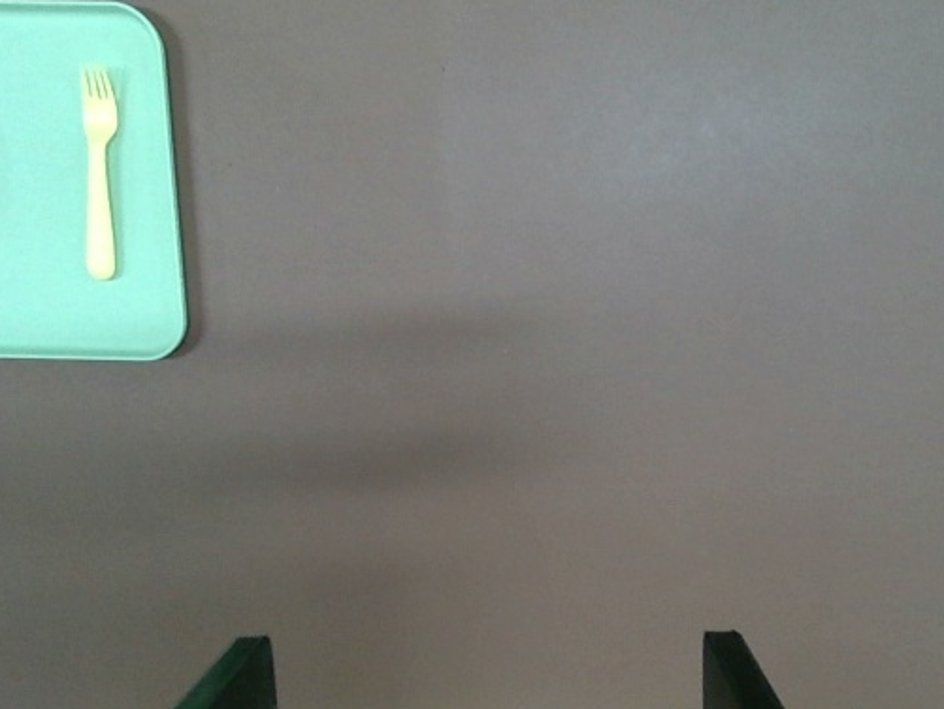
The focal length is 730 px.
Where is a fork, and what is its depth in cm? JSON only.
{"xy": [102, 178], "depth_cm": 55.8}
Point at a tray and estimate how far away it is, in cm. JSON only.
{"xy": [16, 291], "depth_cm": 58.3}
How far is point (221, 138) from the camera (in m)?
0.553
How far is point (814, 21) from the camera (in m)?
0.518
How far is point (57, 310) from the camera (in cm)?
58.6
